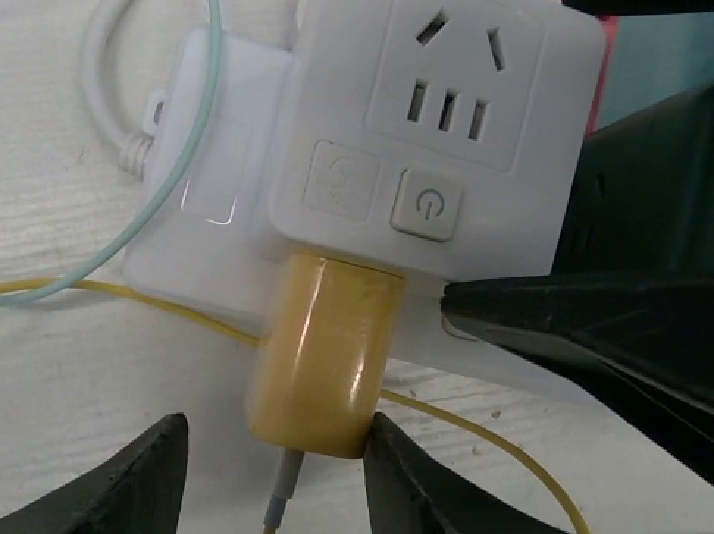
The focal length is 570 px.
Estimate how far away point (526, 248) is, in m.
0.12
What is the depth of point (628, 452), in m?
0.22
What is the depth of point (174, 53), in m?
0.18
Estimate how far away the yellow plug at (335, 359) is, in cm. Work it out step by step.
Physical size ~ 2.8 cm
Edge pixels: (265, 341), (384, 372)
Size in the image = sqrt((384 - 265)**2 + (372 - 341)**2) = 123 px
Depth = focal length * physical size / size in the image = 570 * 2.8 / 123 = 13.0 cm
